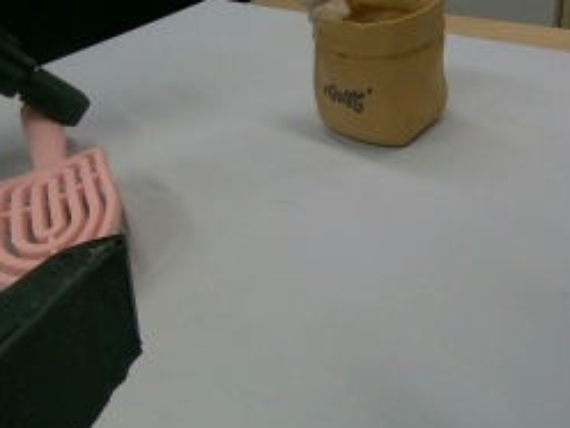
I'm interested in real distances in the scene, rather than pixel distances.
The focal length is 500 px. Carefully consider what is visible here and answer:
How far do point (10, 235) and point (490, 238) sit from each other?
23.4 cm

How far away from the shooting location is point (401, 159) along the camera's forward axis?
29.2cm

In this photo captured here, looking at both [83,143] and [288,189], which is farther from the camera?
[83,143]

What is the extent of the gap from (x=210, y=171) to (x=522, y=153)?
190mm

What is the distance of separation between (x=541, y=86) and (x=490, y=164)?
103 mm

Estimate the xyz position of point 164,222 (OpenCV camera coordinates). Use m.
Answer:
(-0.068, 0.005, 0.292)

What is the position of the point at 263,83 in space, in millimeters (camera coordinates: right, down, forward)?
(-17, -109, 424)

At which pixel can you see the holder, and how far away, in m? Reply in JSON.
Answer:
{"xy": [380, 60], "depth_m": 0.269}

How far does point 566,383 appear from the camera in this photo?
6.38 inches

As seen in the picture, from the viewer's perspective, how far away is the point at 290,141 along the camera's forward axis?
1.102ft

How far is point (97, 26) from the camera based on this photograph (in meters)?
1.249

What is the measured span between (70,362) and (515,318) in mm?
167

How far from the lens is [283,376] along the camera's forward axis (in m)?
0.192

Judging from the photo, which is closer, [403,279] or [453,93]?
[403,279]

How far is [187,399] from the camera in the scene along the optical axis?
195mm

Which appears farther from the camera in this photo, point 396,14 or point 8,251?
point 396,14

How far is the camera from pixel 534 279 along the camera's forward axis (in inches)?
7.85

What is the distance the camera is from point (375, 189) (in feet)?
0.899

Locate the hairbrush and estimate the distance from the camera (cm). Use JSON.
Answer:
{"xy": [44, 212], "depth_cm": 27.4}
